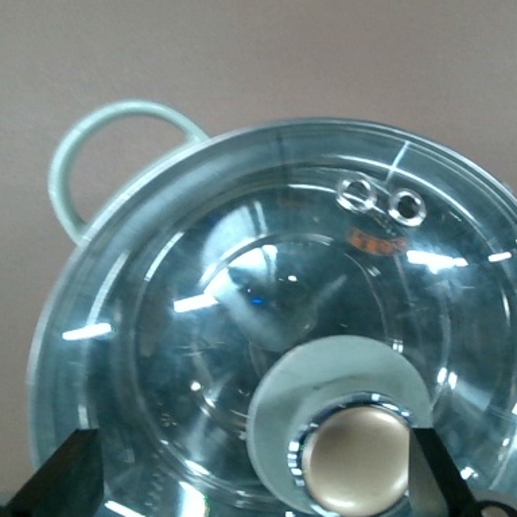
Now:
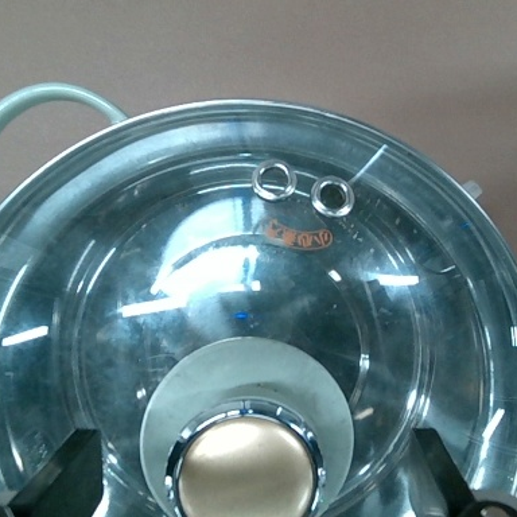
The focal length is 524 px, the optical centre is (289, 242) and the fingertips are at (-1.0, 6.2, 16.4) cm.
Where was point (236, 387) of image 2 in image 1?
[333, 379]
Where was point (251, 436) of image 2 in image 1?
[366, 420]
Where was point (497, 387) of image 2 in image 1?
out of view
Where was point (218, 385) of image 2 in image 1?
[318, 379]
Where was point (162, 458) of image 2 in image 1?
[278, 446]
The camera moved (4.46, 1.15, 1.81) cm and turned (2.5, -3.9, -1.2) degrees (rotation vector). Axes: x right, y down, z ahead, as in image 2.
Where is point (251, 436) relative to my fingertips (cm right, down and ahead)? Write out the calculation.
Match in image 1: (366, 420)
Lens distortion: small
Corrected for the turn = (366, 420) rotated by (-2.5, 3.9, 1.2) degrees = (400, 450)
Parallax in x = 400 - 251 = 149 px
Pixels from centre = 400 - 289 = 111 px
Depth = (focal length · move right - pixels from centre · move ahead) / parallax = (524 · 4.46 - 111 · 1.81) / 149 = (2337.04 - 200.91) / 149 = 2136.13 / 149 = 14.3 cm
Right of the camera = (x - centre x) · depth / focal length = (251 - 289) · 14.3 / 524 = -1.0 cm
Down from the camera = (y - centre y) · depth / focal length = (436 - 242) · 14.3 / 524 = 5.3 cm
From the fingertips = (right, down, depth) - fingertips = (-1.0, 5.3, 14.3) - (-1.0, 6.2, 16.4) = (0.0, -0.9, -2.1) cm
Between the fingers? maybe
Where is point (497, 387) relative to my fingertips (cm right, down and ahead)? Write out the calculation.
Match in image 1: out of view, so can't triangulate
Depth ≈ 19.1 cm
Right of the camera = (x - centre x) · depth / focal length = (497 - 289) · 19.1 / 524 = 7.6 cm
Down from the camera = (y - centre y) · depth / focal length = (387 - 242) · 19.1 / 524 = 5.3 cm
From the fingertips = (right, down, depth) - fingertips = (7.6, 5.3, 19.1) - (-1.0, 6.2, 16.4) = (8.6, -0.9, 2.7) cm
Between the fingers? no
